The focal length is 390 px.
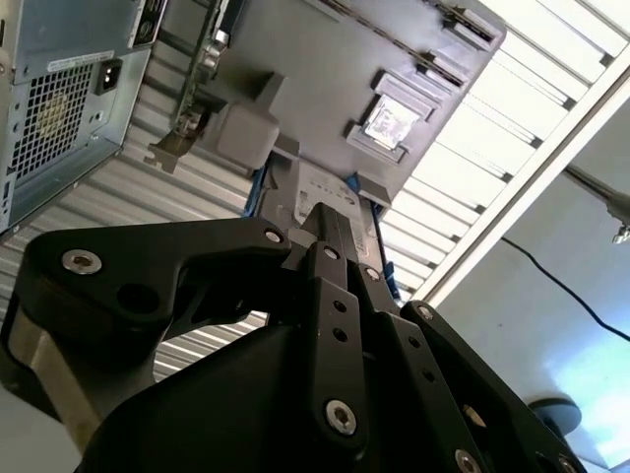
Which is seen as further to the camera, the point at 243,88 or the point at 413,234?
the point at 413,234

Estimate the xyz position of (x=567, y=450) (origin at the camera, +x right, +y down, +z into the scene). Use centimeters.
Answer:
(5.4, 4.6, 8.2)

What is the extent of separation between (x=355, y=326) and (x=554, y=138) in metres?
0.359

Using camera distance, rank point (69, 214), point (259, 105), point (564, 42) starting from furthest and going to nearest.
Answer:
point (69, 214)
point (564, 42)
point (259, 105)

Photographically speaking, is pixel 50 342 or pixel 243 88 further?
pixel 243 88

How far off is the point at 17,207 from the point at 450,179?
346mm

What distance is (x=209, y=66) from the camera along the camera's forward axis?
0.257 meters

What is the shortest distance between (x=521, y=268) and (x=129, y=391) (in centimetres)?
160.4

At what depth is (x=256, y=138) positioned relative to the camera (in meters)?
0.211

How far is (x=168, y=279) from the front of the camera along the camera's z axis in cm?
7.6

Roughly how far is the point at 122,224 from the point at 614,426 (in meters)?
2.549

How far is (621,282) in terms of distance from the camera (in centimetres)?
147.1

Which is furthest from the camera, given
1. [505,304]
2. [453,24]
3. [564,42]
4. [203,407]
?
[505,304]

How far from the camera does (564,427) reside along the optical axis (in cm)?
193.9

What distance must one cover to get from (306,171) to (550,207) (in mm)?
1258

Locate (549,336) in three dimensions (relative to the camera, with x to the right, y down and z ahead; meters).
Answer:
(1.004, 0.429, 1.645)

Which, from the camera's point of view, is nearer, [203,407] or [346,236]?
[203,407]

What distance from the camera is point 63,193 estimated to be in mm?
273

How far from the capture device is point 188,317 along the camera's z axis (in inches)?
3.71

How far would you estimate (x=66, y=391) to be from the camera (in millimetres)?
64

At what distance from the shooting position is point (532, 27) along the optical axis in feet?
1.011

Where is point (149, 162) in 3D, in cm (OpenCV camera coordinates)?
(-10.1, -4.5, 23.6)

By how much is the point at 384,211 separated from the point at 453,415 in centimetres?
27.9
